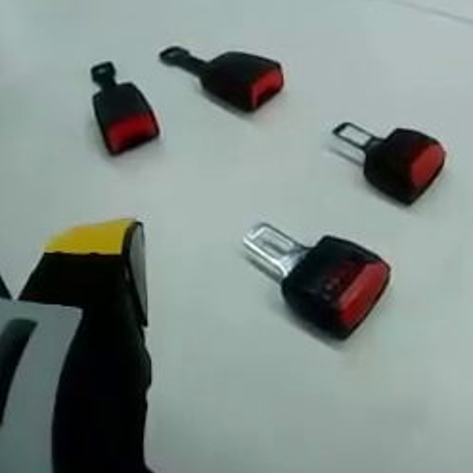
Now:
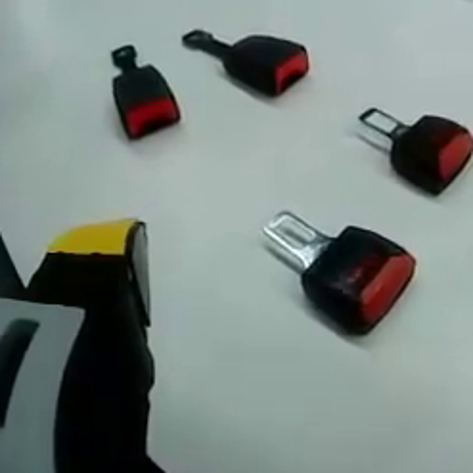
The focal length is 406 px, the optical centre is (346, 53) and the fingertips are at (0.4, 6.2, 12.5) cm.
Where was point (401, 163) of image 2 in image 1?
[374, 175]
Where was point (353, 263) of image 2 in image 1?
[330, 271]
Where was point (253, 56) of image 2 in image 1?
[229, 72]
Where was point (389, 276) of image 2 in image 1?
[366, 283]
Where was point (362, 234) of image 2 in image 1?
[338, 243]
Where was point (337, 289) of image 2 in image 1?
[316, 296]
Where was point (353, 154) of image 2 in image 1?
[327, 166]
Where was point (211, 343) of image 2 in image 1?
[198, 351]
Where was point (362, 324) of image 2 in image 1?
[342, 329]
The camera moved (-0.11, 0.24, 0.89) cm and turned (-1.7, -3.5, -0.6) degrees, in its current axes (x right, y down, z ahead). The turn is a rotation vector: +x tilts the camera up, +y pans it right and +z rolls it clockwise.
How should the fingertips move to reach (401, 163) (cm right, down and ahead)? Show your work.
Match in image 1: (374, 175)
Lens distortion: small
Corrected for the turn = (374, 175) rotated by (1.7, 3.5, 0.6) degrees = (397, 163)
Disparity in x = 397 − 401 = -4 px, too small to triangulate
Depth by eye ≈ 27.3 cm
Right of the camera ≈ 3.8 cm
Down from the camera ≈ 7.7 cm
From the fingertips = (right, down, depth) − fingertips = (3.8, 7.7, 27.3) − (0.4, 6.2, 12.5) = (3.4, 1.5, 14.8) cm
Would the fingertips close on that exact spot? no
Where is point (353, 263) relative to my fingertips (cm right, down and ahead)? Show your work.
Match in image 1: (330, 271)
Lens distortion: too large to triangulate
Depth by eye ≈ 18.9 cm
Right of the camera ≈ 0.4 cm
Down from the camera ≈ 10.8 cm
From the fingertips = (right, down, depth) − fingertips = (0.4, 10.8, 18.9) − (0.4, 6.2, 12.5) = (0.0, 4.6, 6.4) cm
Would the fingertips close on that exact spot? no
